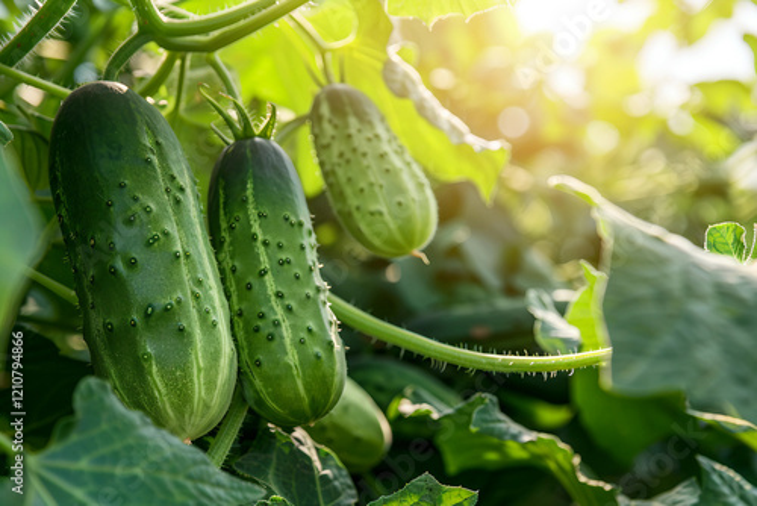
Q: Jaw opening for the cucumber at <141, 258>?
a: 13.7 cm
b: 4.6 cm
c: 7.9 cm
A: b
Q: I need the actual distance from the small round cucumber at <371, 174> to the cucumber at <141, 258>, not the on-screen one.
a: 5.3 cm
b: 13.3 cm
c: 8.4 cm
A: b
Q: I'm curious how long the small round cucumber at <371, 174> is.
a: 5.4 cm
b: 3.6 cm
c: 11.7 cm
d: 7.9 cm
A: d
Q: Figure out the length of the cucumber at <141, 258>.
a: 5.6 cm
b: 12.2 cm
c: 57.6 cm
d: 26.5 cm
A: b
